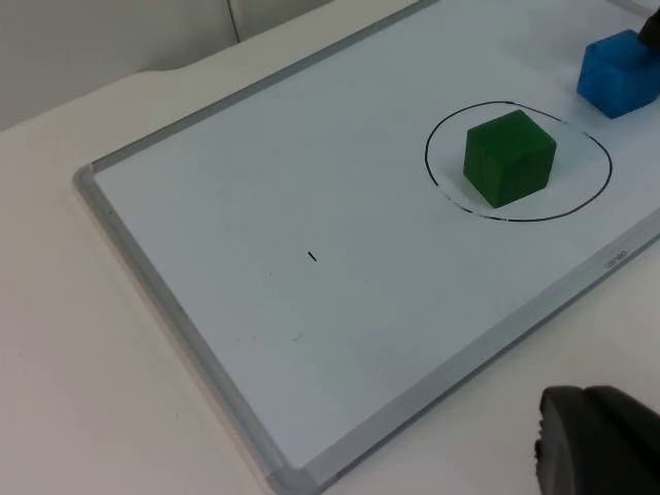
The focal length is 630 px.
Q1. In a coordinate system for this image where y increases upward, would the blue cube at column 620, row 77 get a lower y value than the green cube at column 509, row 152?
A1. no

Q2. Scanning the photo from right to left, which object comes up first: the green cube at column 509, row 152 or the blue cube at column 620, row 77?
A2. the blue cube

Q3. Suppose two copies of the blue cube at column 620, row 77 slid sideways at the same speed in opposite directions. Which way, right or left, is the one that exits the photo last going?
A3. left

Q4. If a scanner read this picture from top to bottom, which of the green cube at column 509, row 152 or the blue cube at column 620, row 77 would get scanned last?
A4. the green cube

